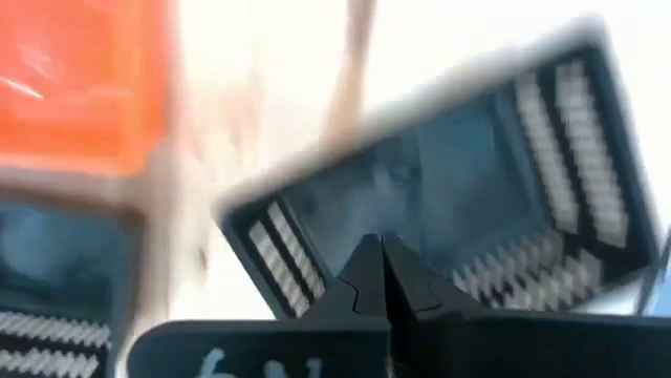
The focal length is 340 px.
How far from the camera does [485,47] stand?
0.207m

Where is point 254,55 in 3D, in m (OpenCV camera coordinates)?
(-0.052, -0.082, 0.206)

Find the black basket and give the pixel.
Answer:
(320, 289)

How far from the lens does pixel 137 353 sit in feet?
0.120

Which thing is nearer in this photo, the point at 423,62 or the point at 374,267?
the point at 374,267

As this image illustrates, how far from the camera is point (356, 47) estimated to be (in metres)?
0.207

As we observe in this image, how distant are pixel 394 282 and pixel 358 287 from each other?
0.012 meters

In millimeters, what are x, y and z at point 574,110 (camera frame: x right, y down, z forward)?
(134, -45, 192)

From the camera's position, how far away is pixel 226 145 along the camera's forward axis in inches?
8.62

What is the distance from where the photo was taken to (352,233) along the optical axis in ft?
0.732

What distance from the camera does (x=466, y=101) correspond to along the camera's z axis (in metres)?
0.204

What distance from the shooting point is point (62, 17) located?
0.196 meters

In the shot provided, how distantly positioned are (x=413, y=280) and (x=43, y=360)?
257 mm

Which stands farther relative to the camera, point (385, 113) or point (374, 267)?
point (385, 113)

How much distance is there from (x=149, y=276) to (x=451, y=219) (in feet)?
0.694

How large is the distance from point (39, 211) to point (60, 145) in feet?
0.179

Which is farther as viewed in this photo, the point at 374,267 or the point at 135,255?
the point at 135,255

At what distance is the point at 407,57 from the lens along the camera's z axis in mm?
208
